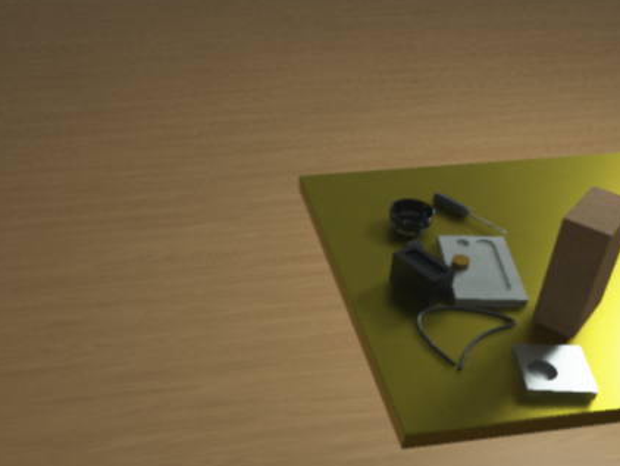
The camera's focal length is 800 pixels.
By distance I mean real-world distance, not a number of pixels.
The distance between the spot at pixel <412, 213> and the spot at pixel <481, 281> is 207 mm.
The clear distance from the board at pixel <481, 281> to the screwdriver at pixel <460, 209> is 16 mm.
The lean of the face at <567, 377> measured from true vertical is 90°.
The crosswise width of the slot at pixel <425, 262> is 23 mm.
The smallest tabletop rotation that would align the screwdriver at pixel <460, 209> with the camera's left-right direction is 45°.
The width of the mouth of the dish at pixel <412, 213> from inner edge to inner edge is 70 mm.
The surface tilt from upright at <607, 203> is 90°.
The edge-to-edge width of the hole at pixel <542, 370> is 38 mm.
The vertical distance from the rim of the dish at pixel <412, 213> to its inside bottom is 26 mm.
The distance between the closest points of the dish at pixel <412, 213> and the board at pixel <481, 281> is 25 mm.
